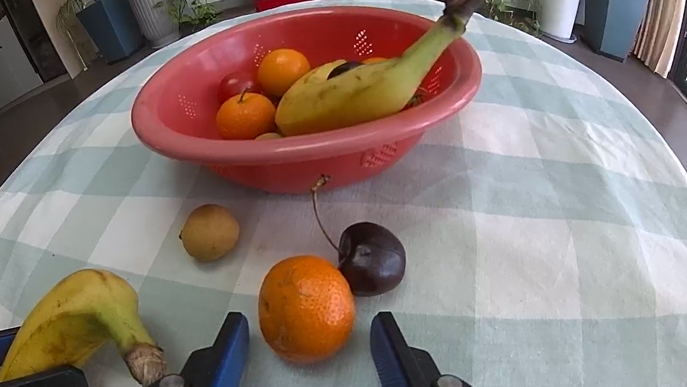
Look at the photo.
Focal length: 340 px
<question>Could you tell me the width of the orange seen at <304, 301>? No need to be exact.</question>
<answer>approx. 3 cm</answer>
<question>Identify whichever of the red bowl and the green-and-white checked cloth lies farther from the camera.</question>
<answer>the red bowl</answer>
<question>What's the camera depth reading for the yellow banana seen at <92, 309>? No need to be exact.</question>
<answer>approx. 11 cm</answer>
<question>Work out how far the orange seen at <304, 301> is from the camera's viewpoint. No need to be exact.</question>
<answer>approx. 11 cm</answer>
